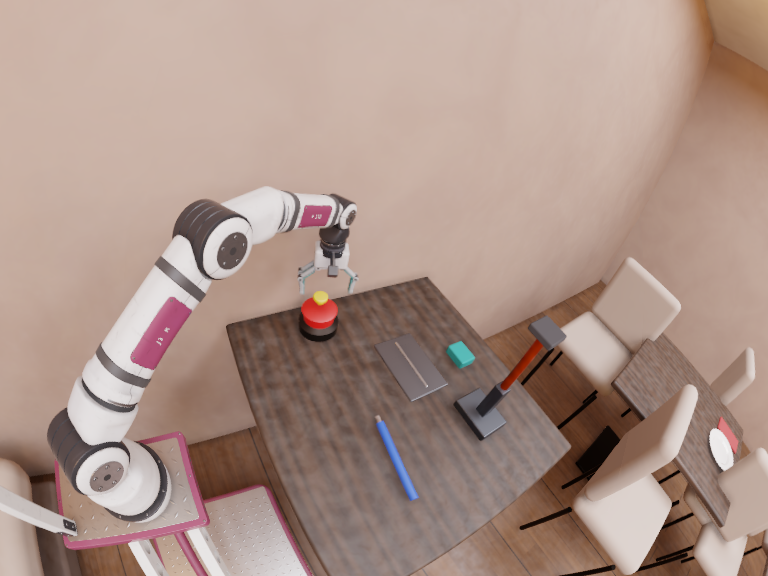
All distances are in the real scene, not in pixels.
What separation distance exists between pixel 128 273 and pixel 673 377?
2.34 m

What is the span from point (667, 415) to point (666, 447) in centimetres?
21.5

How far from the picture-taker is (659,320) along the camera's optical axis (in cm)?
139.0

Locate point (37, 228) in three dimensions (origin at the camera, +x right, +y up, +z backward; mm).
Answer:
(-772, 133, -435)

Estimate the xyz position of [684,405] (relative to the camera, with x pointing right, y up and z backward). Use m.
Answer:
(1.041, -0.407, -0.756)

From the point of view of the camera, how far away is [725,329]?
2.03m

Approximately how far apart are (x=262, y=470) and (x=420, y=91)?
1.60 metres

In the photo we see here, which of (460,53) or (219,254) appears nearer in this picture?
(219,254)

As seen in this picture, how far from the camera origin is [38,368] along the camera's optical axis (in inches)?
23.70

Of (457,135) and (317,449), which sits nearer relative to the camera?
(317,449)

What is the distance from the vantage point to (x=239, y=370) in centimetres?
84.7

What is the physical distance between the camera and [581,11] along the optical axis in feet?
2.42

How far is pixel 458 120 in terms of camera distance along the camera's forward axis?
0.88 meters

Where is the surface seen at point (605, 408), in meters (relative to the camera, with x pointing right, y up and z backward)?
(1.621, -0.882, -1.931)

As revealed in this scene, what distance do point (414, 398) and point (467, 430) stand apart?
0.18m

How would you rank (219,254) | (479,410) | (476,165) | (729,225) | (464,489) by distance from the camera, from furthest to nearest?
(729,225) > (476,165) > (479,410) > (464,489) > (219,254)

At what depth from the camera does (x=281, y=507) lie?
119.1cm

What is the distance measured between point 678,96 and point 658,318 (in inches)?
72.38

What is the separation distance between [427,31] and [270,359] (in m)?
0.97

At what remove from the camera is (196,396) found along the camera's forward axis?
1089 mm

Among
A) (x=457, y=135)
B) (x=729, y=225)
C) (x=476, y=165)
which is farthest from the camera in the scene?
(x=729, y=225)

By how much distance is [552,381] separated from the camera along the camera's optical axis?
2052mm

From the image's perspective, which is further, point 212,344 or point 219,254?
point 212,344
